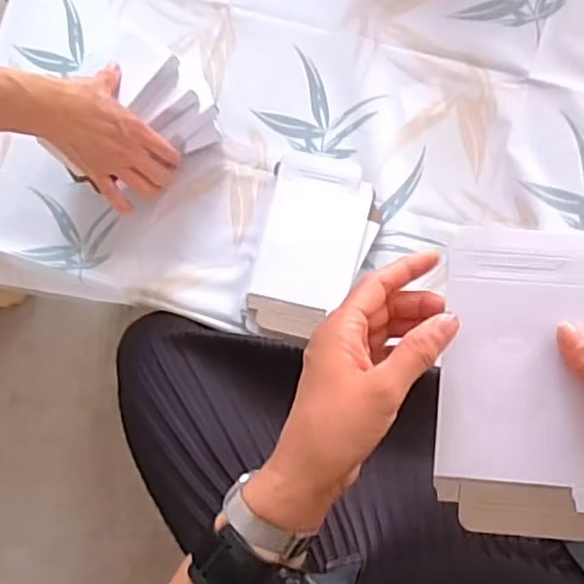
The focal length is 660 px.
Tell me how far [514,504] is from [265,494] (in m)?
0.158

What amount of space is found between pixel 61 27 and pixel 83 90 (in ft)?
0.822

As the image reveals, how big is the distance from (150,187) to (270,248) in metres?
0.141

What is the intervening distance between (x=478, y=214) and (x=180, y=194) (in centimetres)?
32.4

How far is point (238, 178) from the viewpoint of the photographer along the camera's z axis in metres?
0.740

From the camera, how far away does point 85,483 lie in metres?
1.221

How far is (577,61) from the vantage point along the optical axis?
2.252 ft

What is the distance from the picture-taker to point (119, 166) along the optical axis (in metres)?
0.687

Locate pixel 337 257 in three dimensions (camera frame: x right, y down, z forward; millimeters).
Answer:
(50, -34, 681)

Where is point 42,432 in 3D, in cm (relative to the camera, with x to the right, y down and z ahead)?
(-45.8, 26.5, 126.4)

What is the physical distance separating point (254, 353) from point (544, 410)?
0.352 meters

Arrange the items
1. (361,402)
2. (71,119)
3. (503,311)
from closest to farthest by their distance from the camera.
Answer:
(361,402), (503,311), (71,119)

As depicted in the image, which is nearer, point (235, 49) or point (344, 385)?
point (344, 385)

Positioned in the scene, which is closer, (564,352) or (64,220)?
(564,352)

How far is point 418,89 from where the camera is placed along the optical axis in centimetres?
71.7

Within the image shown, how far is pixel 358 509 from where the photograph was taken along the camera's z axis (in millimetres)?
607

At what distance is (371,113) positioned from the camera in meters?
0.722

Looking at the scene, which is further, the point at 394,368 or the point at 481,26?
the point at 481,26

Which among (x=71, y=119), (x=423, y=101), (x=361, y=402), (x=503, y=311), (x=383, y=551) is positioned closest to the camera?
(x=361, y=402)

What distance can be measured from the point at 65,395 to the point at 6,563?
0.329 m

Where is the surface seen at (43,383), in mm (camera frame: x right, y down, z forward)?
(-456, 174, 1271)

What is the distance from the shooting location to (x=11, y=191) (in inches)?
31.59

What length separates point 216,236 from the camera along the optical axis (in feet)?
2.416
